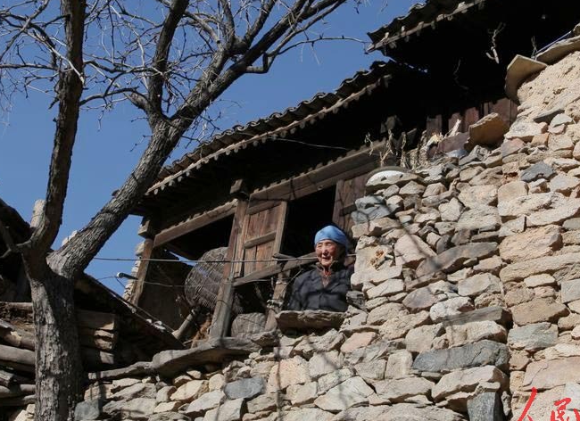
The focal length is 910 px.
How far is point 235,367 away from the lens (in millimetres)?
5506

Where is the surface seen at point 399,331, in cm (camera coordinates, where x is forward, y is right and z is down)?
(476, 57, 63)

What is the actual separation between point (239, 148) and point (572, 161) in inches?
169

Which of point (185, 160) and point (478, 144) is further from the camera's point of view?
point (185, 160)

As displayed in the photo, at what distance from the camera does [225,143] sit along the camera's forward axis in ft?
28.5

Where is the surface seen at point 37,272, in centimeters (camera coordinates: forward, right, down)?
(618, -170, 42)

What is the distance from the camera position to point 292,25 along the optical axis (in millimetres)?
6940

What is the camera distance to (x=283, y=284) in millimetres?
7571

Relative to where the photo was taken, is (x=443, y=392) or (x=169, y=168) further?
(x=169, y=168)

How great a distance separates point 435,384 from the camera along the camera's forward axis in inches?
171

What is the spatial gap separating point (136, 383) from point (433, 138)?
10.3ft

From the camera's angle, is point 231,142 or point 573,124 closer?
point 573,124

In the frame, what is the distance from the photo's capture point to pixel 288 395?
16.6ft

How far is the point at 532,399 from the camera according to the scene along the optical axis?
394cm

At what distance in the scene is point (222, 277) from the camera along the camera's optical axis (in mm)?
8362

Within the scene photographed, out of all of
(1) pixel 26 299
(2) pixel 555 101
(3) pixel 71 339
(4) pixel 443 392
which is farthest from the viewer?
(1) pixel 26 299

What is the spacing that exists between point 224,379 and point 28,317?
6.38ft

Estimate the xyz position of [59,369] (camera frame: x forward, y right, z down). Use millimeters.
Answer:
(5991, -1498, 1035)

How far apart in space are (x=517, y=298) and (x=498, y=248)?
0.37 meters

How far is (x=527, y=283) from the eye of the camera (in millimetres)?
4362

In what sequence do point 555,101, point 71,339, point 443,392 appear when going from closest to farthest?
point 443,392 < point 555,101 < point 71,339

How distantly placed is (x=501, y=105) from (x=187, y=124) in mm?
2512

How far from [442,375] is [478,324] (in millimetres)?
306
